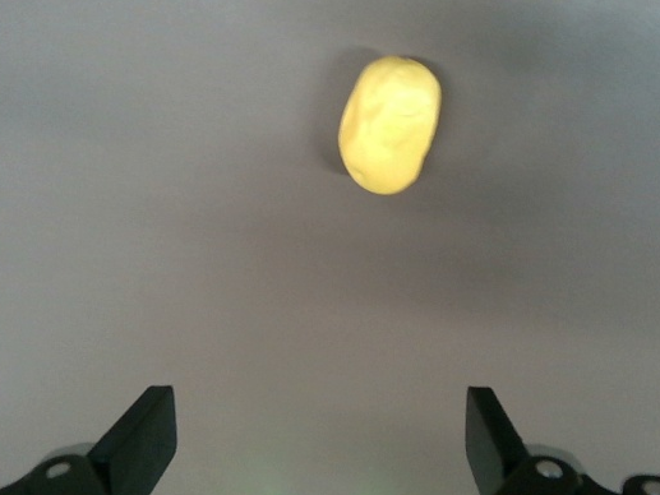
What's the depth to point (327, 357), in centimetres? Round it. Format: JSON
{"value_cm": 45}

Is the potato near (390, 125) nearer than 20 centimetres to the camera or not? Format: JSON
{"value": false}

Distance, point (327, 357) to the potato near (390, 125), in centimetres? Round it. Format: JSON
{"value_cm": 24}

